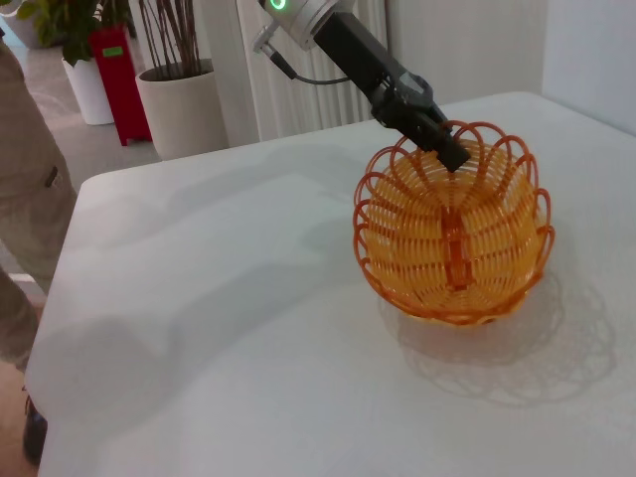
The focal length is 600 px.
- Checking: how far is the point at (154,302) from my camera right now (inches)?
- From the lens, the point at (154,302) is about 18.5 in away.
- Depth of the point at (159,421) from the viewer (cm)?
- The point at (159,421) is at a depth of 35.6 cm.
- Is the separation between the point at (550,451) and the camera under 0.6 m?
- yep
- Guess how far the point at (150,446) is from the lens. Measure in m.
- From where the picture was taken, the point at (150,446) is about 0.339 m away.
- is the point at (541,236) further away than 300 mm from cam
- yep
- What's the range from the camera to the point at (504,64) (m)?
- The distance from the camera to the point at (504,64) is 1.220 m.
